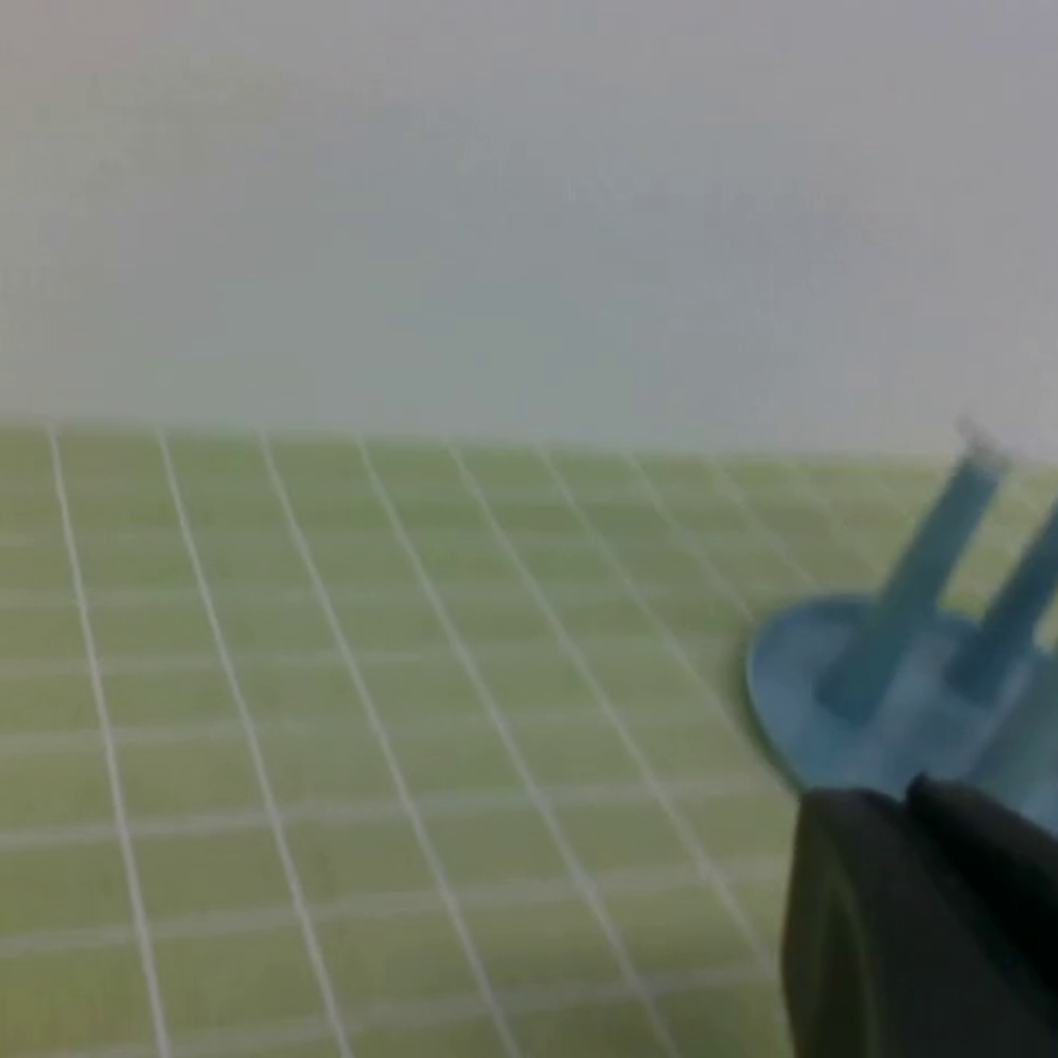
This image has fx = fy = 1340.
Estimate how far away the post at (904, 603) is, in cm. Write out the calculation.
Real size ≈ 11.3 cm
Edge pixels: (838, 712), (997, 452)
Size in pixels = √((997 − 838)² + (712 − 452)²) = 305 px
Depth = focal length × real size / size in pixels = 1340 × 11.3 / 305 = 49.6 cm
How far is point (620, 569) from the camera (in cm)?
57.5
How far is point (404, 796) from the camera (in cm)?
43.7
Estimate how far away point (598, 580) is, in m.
0.565
